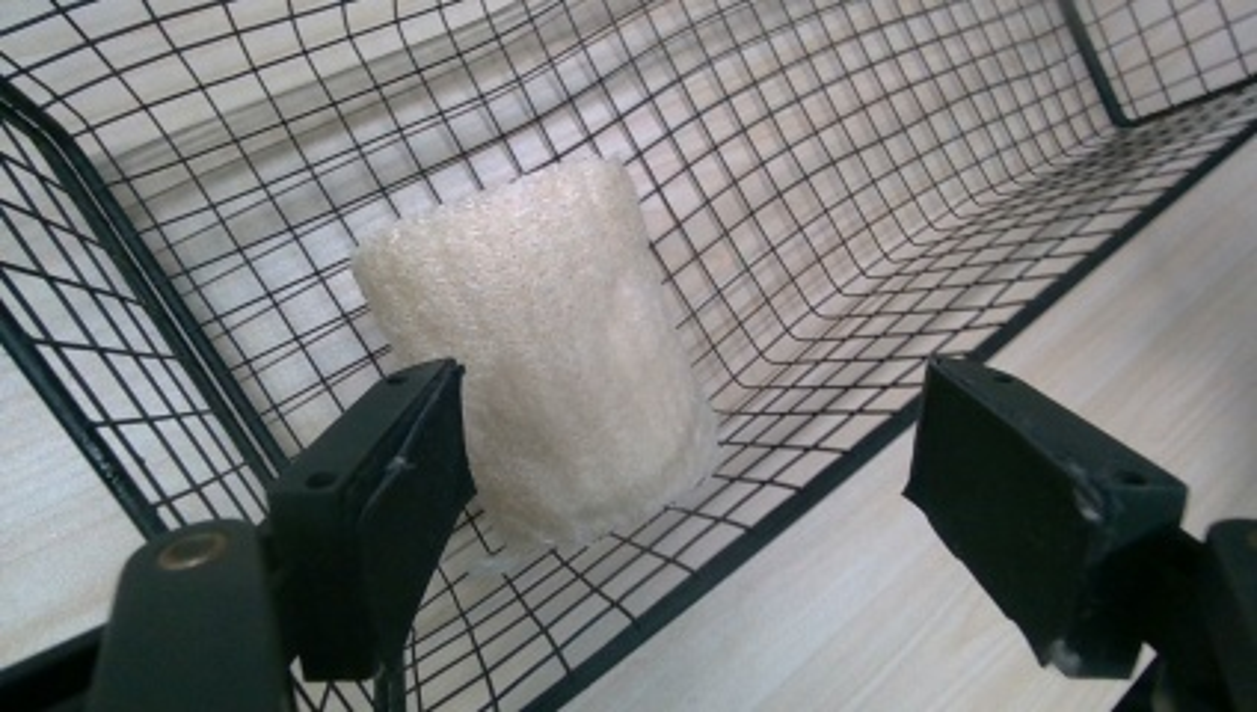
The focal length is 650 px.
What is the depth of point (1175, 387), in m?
0.291
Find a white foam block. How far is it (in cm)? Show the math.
Pixel: (541, 348)
Opposite edges: (480, 194), (604, 534)
Apparent size = sqrt((604 - 480)^2 + (534 - 194)^2) = 362 px
Actual size: about 7.2 cm
Distance = focal length * actual size / apparent size = 650 * 7.2 / 362 = 12.9 cm
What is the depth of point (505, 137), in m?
0.190
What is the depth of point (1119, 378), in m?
0.279
